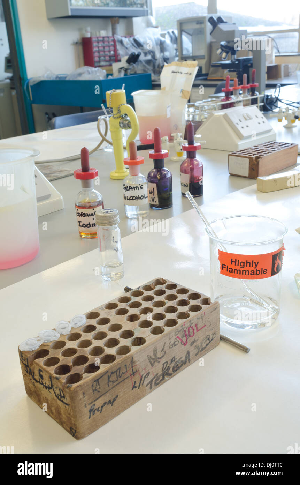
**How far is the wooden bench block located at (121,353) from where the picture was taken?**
65.6 cm from the camera.

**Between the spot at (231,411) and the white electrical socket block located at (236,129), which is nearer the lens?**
The spot at (231,411), it seems.

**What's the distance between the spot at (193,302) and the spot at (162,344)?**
6.7 cm

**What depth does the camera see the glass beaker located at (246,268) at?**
It's 71.8 cm away.

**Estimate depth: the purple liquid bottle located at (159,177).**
It's 102.8 cm away.

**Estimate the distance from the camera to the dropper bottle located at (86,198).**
The depth is 95.2 cm.

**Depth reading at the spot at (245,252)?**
73.5 cm, roughly.

